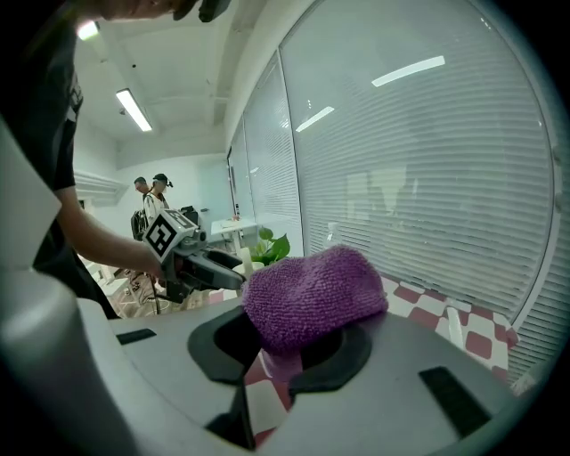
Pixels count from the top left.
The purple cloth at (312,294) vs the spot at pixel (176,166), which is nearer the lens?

purple cloth at (312,294)

